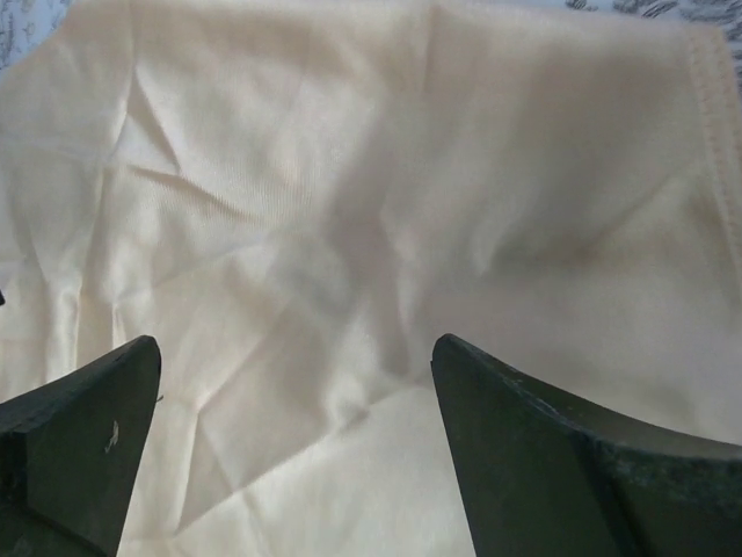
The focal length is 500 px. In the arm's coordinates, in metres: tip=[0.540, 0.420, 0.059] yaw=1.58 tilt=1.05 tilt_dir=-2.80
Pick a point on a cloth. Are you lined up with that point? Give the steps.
Cloth: at (295, 186)
Where the gripper would land if lowered vertically: (356, 341)
Error right in the picture ≈ -0.024 m
Error up in the picture ≈ 0.062 m
Picture right, in the arm's axes = (cos(yaw), sin(yaw)) = (cos(1.58), sin(1.58)) = (-0.009, 1.000)
Picture up, in the arm's axes = (-sin(yaw), cos(yaw)) = (-1.000, -0.009)
Move = error right × picture right + error up × picture up = -0.024 × (-0.009, 1.000) + 0.062 × (-1.000, -0.009) = (-0.062, -0.025) m
Target = tip + move = (0.540, 0.420) + (-0.062, -0.025) = (0.478, 0.395) m
Length of the move = √((-0.062)² + (-0.025)²) = 0.067 m
Lined up (within 0.02 m)? 0.067 ≥ 0.02, so no
